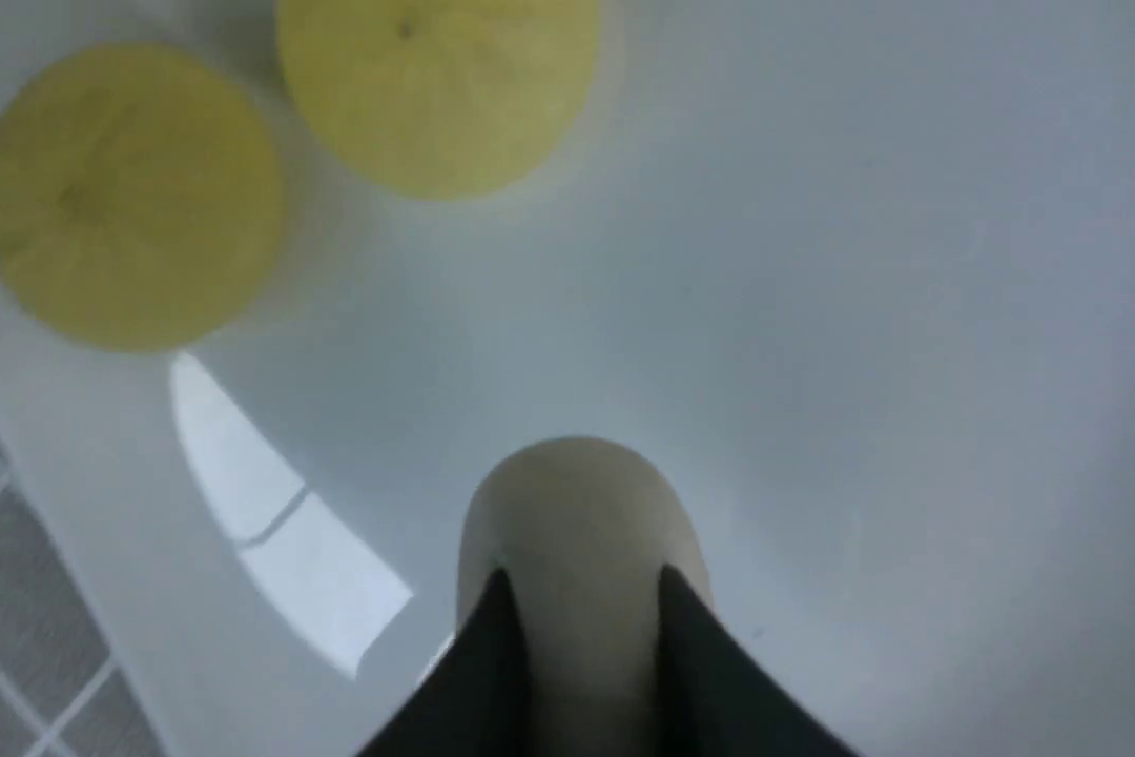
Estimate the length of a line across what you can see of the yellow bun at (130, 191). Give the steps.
True span ≈ 5.6 cm
Edge pixels: (130, 44), (130, 350)
Span in the image = 350 - 44 = 306 px
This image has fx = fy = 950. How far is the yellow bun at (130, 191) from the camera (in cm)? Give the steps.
Depth = focal length * true span / span in the image = 950 * 5.6 / 306 = 17.4 cm
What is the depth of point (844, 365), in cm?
18.6
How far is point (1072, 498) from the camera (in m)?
0.178
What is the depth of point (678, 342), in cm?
19.3
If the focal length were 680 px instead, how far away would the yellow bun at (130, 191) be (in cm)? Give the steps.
Depth = focal length * true span / span in the image = 680 * 5.6 / 306 = 12.4 cm
